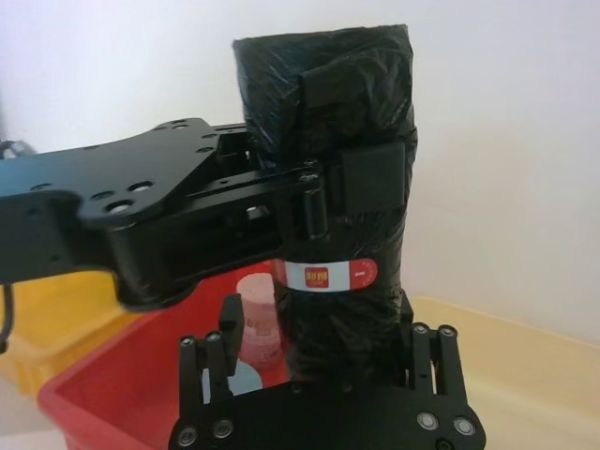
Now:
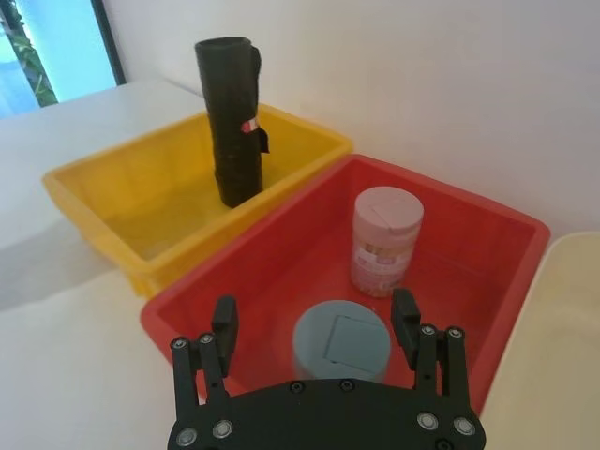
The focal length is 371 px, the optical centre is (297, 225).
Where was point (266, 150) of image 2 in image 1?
hidden
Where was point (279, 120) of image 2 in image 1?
hidden
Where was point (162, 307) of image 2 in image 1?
[61, 385]
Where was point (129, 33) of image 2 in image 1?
[22, 145]
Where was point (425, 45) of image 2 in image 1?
hidden
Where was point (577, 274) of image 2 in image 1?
hidden
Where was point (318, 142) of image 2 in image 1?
hidden
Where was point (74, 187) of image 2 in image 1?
out of view
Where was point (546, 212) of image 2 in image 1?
hidden
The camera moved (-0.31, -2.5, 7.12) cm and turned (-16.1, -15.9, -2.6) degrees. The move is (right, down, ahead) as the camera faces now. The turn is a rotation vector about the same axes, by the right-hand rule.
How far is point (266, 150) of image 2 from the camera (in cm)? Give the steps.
Same point in image 1: hidden, so can't triangulate
Depth ≈ 37.6 cm
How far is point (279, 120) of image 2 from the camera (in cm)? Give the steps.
Same point in image 1: hidden, so can't triangulate
Depth ≈ 41.6 cm
